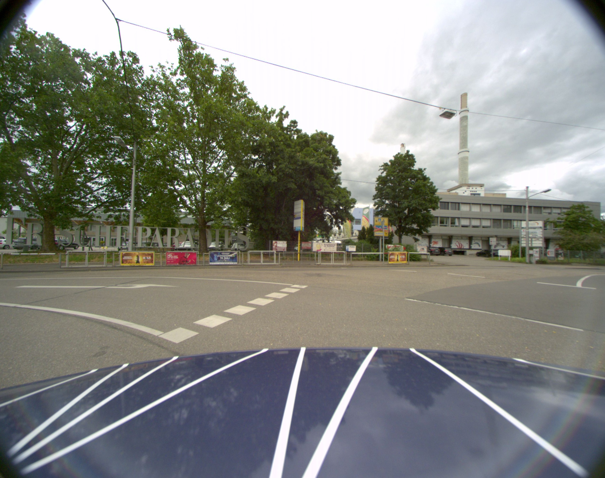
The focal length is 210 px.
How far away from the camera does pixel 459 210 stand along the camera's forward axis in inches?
1738

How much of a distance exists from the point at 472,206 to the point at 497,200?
5.76 metres

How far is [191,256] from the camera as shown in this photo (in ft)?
46.6

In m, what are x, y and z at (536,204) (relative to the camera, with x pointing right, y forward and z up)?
(50.72, 46.33, 7.96)

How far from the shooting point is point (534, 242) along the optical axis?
27.4 meters

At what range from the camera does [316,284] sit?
851 centimetres

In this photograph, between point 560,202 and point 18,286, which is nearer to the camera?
point 18,286

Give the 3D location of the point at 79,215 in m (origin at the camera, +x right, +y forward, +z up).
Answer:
(-22.36, 21.14, 2.60)

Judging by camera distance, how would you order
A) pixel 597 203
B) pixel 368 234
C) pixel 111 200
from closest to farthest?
pixel 368 234 < pixel 111 200 < pixel 597 203

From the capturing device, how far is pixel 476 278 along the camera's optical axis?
1091 cm

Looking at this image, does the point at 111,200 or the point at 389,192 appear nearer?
the point at 389,192

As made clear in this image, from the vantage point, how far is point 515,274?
1285cm

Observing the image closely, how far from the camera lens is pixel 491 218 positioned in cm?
4493

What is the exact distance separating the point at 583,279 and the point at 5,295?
24754 mm

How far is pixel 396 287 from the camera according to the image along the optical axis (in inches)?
320

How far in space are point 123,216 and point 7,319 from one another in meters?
24.5

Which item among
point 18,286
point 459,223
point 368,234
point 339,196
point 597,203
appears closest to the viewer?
point 18,286

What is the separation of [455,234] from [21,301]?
185 feet

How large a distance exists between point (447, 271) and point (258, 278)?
1230cm

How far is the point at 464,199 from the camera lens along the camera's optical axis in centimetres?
4414

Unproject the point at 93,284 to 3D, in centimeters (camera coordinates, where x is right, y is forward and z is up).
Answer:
(-790, 800, -163)

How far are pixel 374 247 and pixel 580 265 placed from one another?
1164 inches
